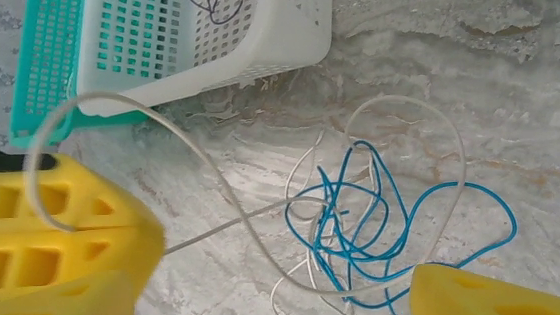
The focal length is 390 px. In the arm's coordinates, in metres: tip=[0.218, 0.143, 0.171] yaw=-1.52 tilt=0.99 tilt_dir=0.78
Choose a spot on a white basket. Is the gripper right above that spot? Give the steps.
White basket: at (152, 48)
Where the gripper would land: (489, 251)
Offset right in the picture: about -0.275 m
Offset up in the picture: about 0.200 m
Picture right, in the arm's axes = (cos(yaw), sin(yaw)) = (cos(-1.52), sin(-1.52)) = (0.051, -0.999)
Picture up, in the arm's axes = (-sin(yaw), cos(yaw)) = (0.999, 0.051)
Move = offset right * picture right + offset up * picture up = -0.275 * (0.051, -0.999) + 0.200 * (0.999, 0.051) = (0.186, 0.285) m
Target = tip + move = (0.218, 0.143) + (0.186, 0.285) = (0.404, 0.428) m
Length of the move = sqrt(0.186^2 + 0.285^2) = 0.340 m
Lined up (within 0.02 m)? 0.340 >= 0.02, so no
